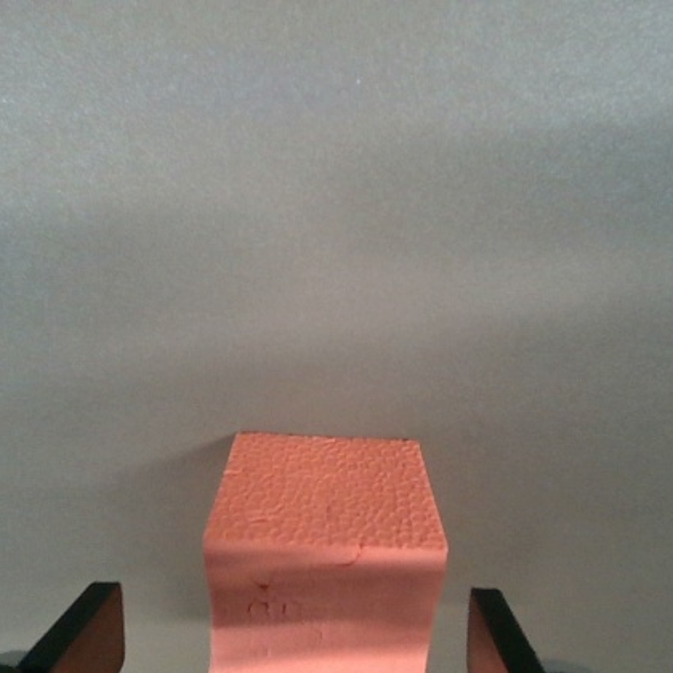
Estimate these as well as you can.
**Question:** Looking at the image, how far left or right of the fingertips is the block near (324, 545)? Give it in inches.
**Answer:** Right: 0.3 in

**Question:** From the wrist camera's point of view, how high or low is the block near (324, 545) relative to the gripper's aim?
(A) up: 1.1 in
(B) down: 1.1 in
**Answer:** A

